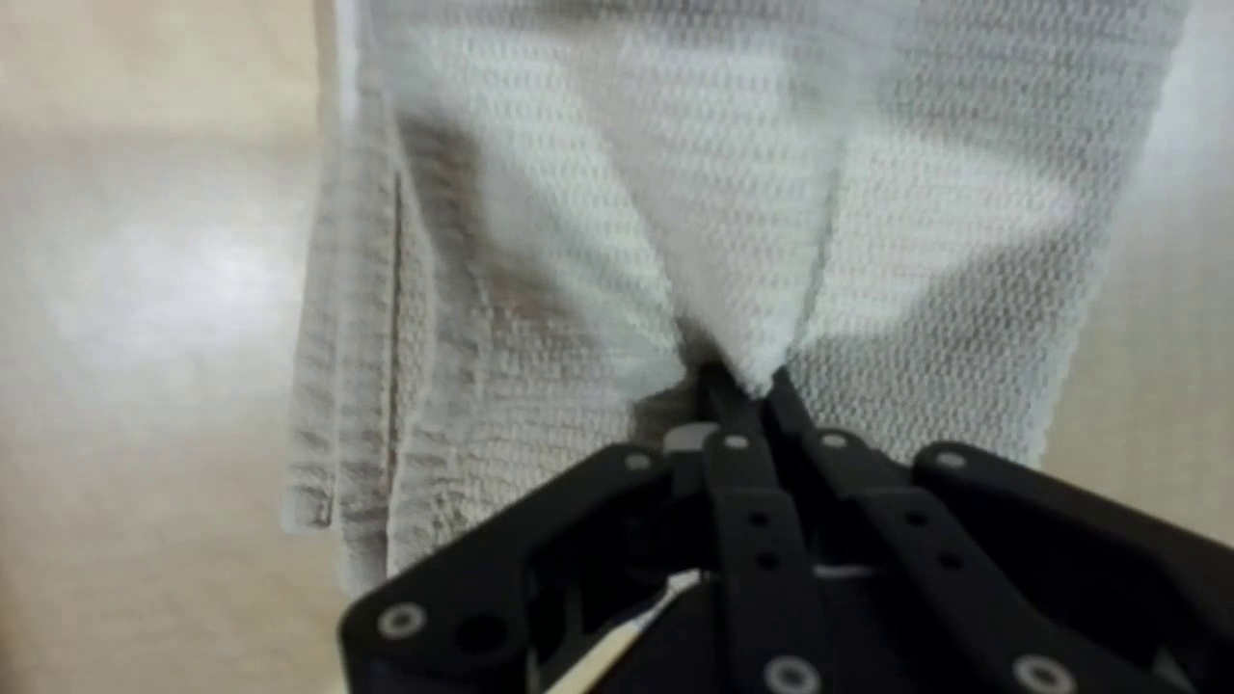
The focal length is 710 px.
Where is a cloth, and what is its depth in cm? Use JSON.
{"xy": [722, 192], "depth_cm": 14.2}
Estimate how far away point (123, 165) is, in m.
0.160
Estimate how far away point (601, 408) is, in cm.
16.3
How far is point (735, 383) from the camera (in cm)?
15.8
